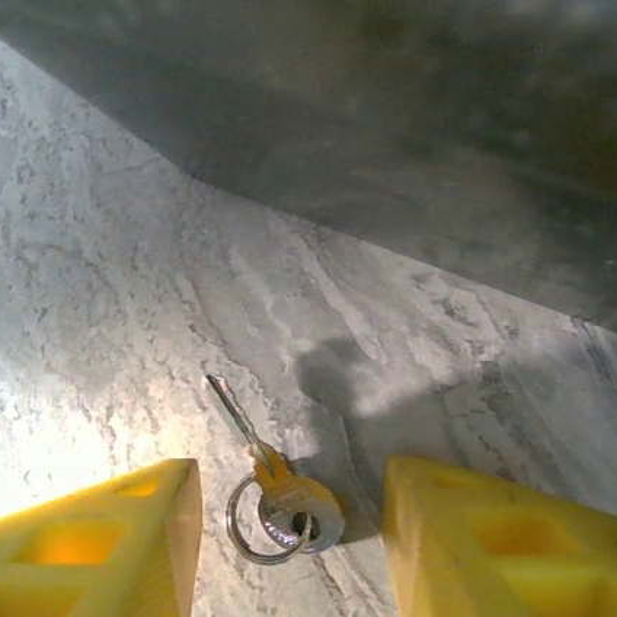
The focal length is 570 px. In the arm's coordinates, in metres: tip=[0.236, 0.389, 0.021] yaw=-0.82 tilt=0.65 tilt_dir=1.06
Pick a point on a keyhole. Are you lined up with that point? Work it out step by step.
Keyhole: at (297, 523)
Where the gripper would land if lowered straight down: (296, 482)
Offset right in the picture ~ -0.001 m
Offset up in the picture ~ -0.007 m
Picture right, in the arm's axes = (cos(yaw), sin(yaw)) = (cos(-0.82), sin(-0.82)) = (0.682, -0.731)
Picture up, in the arm's axes = (-sin(yaw), cos(yaw)) = (0.731, 0.682)
Move = offset right * picture right + offset up * picture up = -0.001 * (0.682, -0.731) + (-0.007) * (0.731, 0.682) = (-0.006, -0.004) m
Target = tip + move = (0.236, 0.389) + (-0.006, -0.004) = (0.230, 0.385) m
Distance to move = sqrt((-0.006)**2 + (-0.004)**2) = 0.007 m
Lined up (within 0.02 m)? 0.007 < 0.02, so yes
